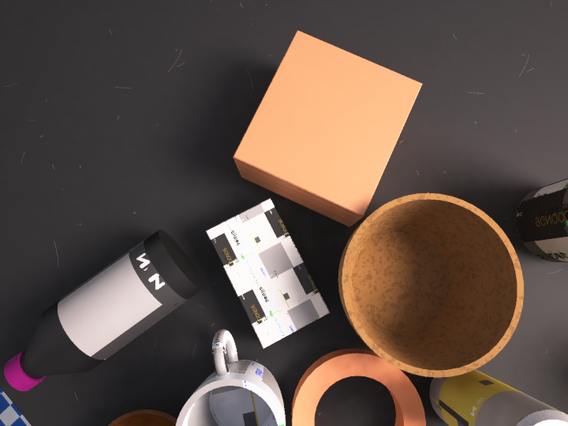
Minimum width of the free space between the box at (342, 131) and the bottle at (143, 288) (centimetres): 8.8 centimeters
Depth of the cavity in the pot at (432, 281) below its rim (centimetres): 8.0 centimeters
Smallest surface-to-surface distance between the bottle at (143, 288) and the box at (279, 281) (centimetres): 2.5 centimeters
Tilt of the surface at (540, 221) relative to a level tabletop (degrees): 90 deg
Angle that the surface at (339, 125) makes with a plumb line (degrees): 90 deg
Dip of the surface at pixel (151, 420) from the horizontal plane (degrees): 44 deg
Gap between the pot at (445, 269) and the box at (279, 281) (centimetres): 1.3 centimeters
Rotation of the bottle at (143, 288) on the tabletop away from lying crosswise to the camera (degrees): 36 deg
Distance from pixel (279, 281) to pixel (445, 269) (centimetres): 16.1 centimeters
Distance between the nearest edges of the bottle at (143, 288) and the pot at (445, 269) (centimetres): 11.7 centimeters
